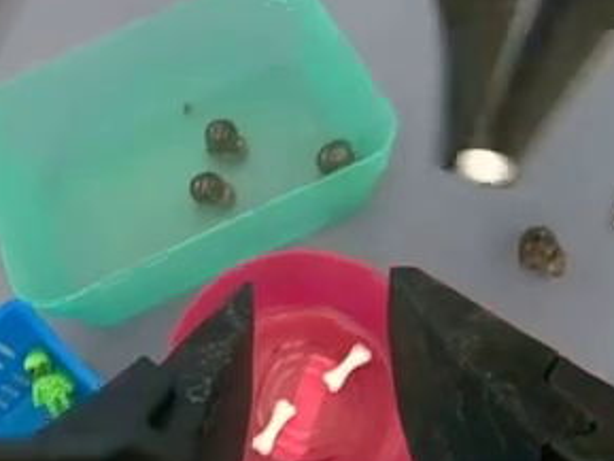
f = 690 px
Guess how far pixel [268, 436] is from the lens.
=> Around 31.7 cm.
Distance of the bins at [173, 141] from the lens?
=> Around 38.8 cm.
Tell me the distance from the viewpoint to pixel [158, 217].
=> Around 36.9 cm.
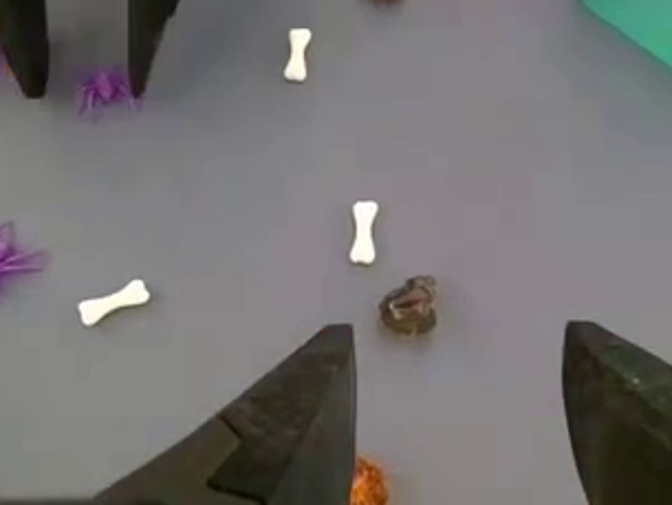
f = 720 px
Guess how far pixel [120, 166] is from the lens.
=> Around 29.2 cm.
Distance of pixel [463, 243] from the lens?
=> Around 27.5 cm.
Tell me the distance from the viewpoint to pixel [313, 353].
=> Around 9.4 cm.
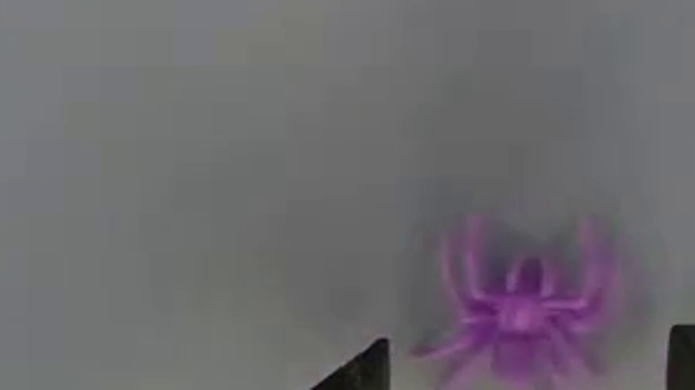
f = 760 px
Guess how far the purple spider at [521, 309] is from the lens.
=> Around 10.8 cm.
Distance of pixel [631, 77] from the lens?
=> Around 9.6 cm.
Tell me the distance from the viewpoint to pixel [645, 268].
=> Around 10.5 cm.
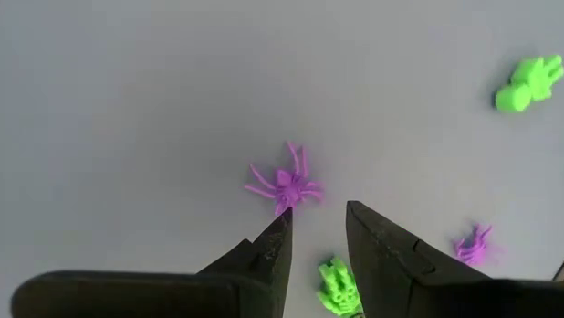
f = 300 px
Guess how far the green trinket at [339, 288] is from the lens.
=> Around 13.0 cm.
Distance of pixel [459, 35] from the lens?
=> Around 13.7 cm.
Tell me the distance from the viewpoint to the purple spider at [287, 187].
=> Around 12.4 cm.
